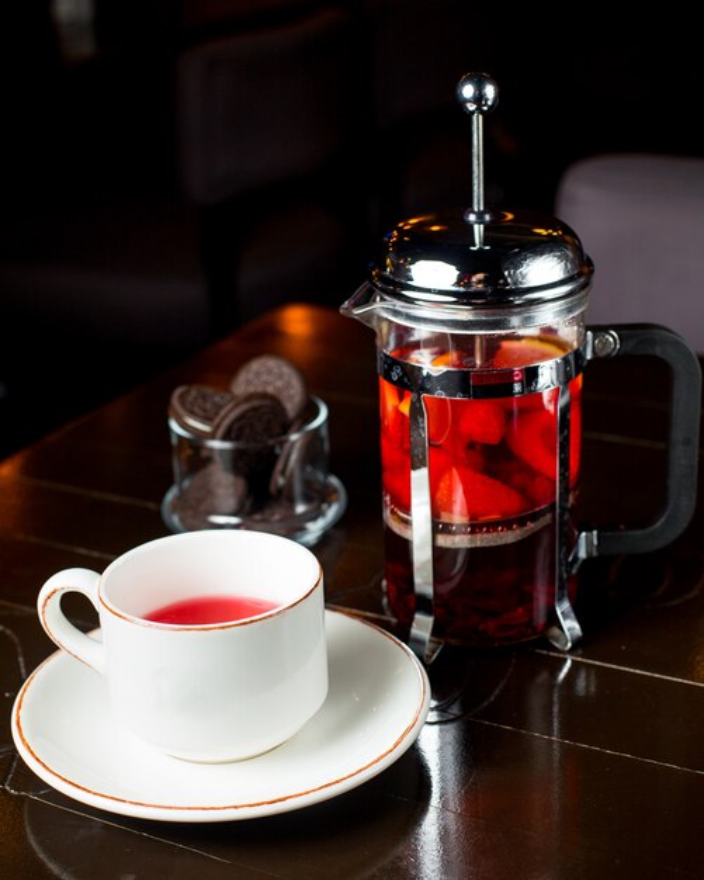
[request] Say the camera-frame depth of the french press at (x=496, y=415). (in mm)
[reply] Roughly 812 millimeters from the viewpoint.
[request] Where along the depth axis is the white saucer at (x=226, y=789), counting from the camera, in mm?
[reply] Roughly 743 millimeters from the viewpoint.
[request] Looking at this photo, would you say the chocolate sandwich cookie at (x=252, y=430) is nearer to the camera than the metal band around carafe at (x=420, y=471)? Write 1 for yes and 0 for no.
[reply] 0
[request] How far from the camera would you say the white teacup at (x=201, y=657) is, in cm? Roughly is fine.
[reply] Looks like 73 centimeters.
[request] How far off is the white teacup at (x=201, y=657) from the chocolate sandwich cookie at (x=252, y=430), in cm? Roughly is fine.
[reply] My estimate is 25 centimeters.
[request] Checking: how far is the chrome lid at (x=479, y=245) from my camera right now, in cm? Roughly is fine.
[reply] Looks like 79 centimeters.
